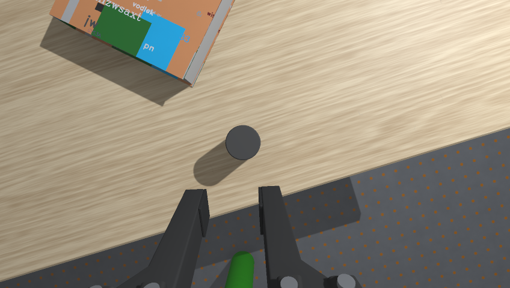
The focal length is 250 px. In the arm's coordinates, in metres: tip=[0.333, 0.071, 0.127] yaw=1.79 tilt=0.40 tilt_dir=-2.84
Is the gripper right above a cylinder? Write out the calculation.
Cylinder: pixel (242, 142)
Spot straight below the gripper: (247, 171)
Offset right in the image ≈ 0.000 m
Offset up in the image ≈ 0.028 m
Image right, in the arm's axes = (cos(yaw), sin(yaw)) = (cos(1.79), sin(1.79)) = (-0.217, 0.976)
Image up, in the arm's axes = (-sin(yaw), cos(yaw)) = (-0.976, -0.217)
Move = offset right × image right + offset up × image up = 0.000 × (-0.217, 0.976) + 0.028 × (-0.976, -0.217) = (-0.027, -0.006) m
New position = tip + move = (0.333, 0.071) + (-0.027, -0.006) = (0.306, 0.065) m
Distance to move = √((-0.027)² + (-0.006)²) = 0.028 m
Lined up (within 0.02 m)? 0.028 ≥ 0.02, so no
